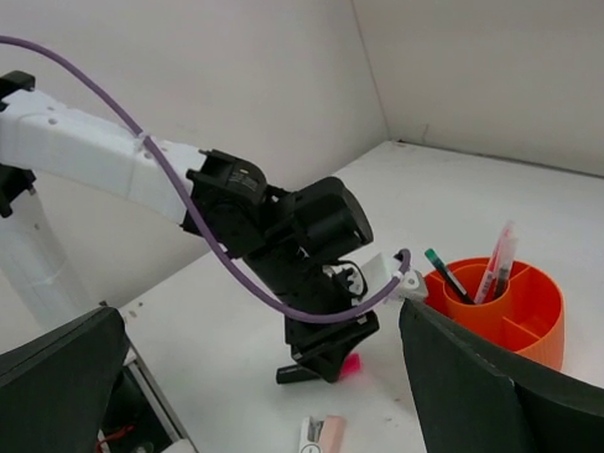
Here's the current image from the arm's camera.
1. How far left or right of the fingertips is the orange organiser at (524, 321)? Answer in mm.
252 mm to the right or so.
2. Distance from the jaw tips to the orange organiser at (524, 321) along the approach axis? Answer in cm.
I'd say 17.4 cm.
